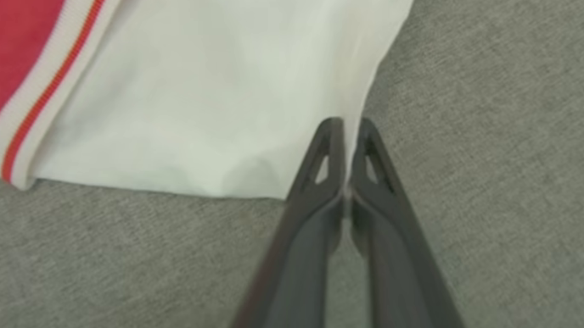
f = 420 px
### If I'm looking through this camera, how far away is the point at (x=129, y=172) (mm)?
131 mm

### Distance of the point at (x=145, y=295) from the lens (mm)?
127 mm

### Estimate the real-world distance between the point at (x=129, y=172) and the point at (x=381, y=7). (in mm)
90 mm

